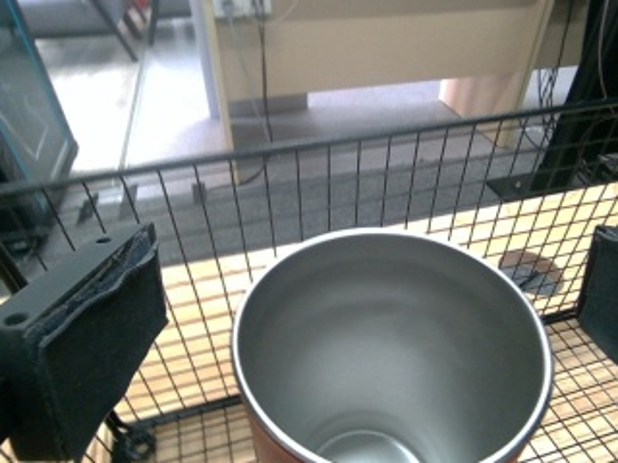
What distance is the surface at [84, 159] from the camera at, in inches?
Roughly 67.3 inches from the viewpoint.

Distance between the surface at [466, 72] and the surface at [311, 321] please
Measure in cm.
Approximately 164.5 centimetres.

